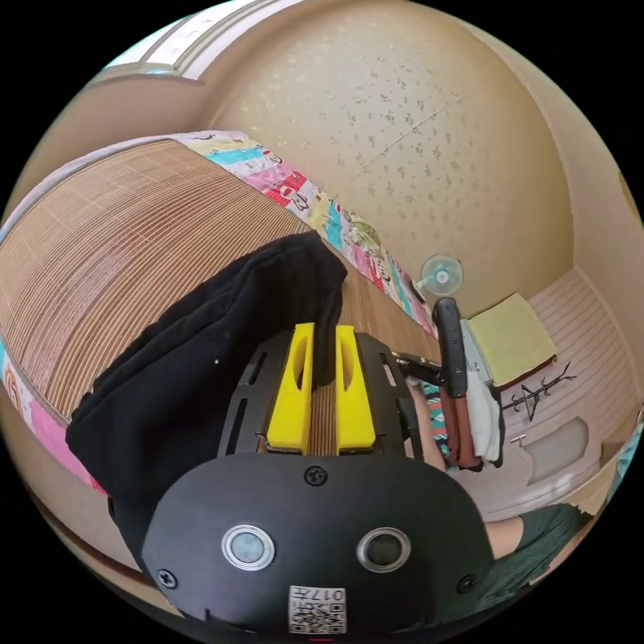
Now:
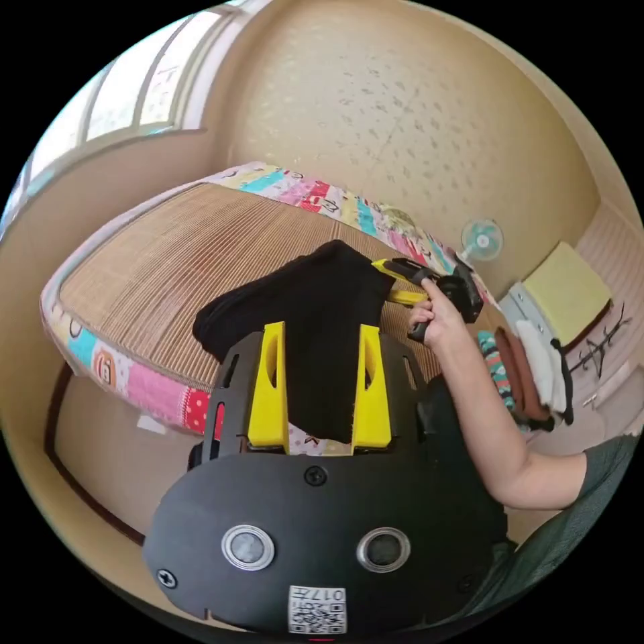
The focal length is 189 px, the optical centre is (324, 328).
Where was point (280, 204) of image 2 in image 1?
[244, 186]
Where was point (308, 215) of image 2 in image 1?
[274, 206]
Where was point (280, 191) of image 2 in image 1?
[250, 171]
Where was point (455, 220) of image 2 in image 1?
[421, 250]
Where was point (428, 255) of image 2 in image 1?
[387, 280]
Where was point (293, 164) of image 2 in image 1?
[276, 145]
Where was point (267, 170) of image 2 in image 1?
[247, 143]
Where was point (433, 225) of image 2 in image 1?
[397, 249]
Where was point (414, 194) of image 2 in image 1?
[389, 214]
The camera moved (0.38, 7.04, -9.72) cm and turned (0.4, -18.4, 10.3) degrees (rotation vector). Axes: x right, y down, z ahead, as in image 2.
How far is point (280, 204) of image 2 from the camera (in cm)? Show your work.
Match in image 1: (244, 186)
Lens distortion: too large to triangulate
Depth by eye ~ 74.2 cm
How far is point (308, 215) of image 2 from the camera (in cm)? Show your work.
Match in image 1: (274, 206)
Lens distortion: too large to triangulate
Depth by eye ~ 76.4 cm
